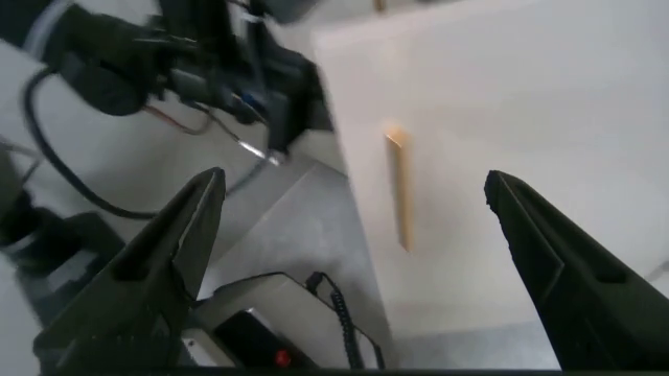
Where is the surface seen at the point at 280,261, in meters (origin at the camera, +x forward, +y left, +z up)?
(0.997, 0.150, -0.217)

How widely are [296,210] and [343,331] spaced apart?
440 millimetres

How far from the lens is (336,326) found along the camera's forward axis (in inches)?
29.26

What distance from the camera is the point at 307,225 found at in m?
1.045

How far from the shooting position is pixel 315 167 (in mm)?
1162

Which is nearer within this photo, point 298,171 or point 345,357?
point 345,357

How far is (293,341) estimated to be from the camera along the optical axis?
0.717m

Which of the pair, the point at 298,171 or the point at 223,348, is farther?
the point at 298,171

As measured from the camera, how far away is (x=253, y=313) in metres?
0.733

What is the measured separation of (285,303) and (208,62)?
564mm

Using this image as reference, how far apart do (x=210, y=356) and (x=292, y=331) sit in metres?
0.191

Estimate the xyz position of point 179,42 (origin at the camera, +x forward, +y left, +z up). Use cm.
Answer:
(32.8, 14.6, 13.7)

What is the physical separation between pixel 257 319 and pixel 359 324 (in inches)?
10.09

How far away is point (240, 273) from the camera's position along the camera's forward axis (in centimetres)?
101.2

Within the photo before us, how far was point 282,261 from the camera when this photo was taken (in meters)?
0.994

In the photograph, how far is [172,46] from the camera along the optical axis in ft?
1.090

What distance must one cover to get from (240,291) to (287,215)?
0.360 metres

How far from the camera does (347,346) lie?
719mm

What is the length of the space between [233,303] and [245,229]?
366mm

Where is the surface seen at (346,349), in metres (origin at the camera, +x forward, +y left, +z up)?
(0.717, -0.029, -0.340)
